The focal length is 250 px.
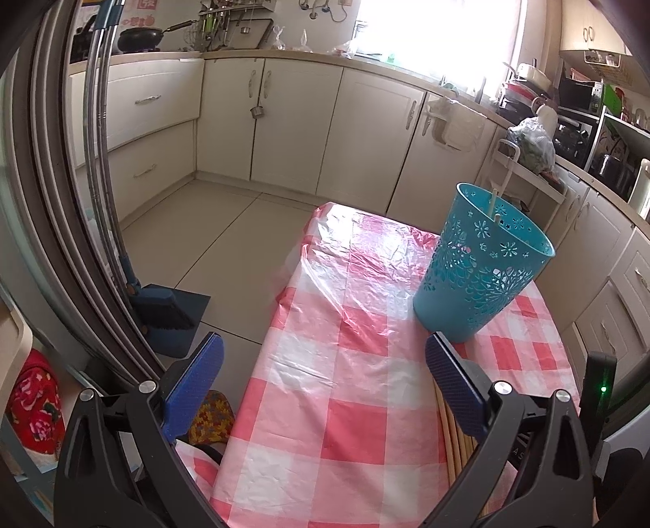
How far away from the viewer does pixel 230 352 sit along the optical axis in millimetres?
642

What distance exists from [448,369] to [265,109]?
4.083 ft

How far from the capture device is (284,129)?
106.0 cm

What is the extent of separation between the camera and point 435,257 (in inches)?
10.32

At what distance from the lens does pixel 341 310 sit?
274mm

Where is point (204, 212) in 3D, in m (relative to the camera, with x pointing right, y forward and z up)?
(-0.574, 1.103, 0.251)

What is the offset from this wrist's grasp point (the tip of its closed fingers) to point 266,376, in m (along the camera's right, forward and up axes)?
(-0.048, 0.066, -0.062)

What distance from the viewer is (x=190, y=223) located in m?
1.021

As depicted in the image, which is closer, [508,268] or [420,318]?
[508,268]

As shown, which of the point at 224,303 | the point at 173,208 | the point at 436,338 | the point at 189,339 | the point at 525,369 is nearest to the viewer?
the point at 436,338

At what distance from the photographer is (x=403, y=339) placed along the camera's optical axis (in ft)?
0.857

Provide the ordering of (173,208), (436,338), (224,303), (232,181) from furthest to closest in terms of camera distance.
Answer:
(232,181), (173,208), (224,303), (436,338)

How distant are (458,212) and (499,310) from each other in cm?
11.9

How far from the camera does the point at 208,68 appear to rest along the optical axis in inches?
34.41

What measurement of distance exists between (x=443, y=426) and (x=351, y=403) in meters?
0.098

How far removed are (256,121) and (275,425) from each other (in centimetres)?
124.0

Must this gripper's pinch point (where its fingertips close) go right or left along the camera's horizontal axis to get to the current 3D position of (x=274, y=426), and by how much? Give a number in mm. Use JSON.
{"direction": "left", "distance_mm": 38}

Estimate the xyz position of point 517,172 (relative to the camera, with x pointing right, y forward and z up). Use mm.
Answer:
(751, 703, 352)

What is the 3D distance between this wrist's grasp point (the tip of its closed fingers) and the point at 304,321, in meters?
0.125

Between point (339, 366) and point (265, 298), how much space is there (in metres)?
0.628

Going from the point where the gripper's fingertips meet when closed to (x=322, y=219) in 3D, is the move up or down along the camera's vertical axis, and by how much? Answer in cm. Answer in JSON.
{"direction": "up", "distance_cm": 10.7}

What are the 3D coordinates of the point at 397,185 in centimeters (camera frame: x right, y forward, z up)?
(35.8, 112.1, 37.7)

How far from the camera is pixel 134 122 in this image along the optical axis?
649mm

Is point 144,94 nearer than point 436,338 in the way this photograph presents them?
No

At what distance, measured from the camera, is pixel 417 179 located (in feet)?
3.539

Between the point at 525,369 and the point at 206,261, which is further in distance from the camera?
the point at 206,261

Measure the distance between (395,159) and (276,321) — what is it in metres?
1.038
